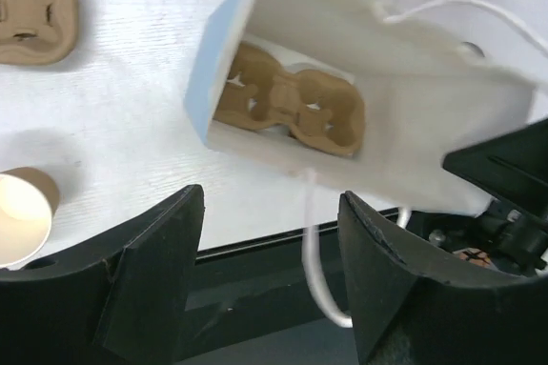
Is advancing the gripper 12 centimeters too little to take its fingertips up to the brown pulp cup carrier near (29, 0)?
yes
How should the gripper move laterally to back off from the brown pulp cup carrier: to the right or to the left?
right
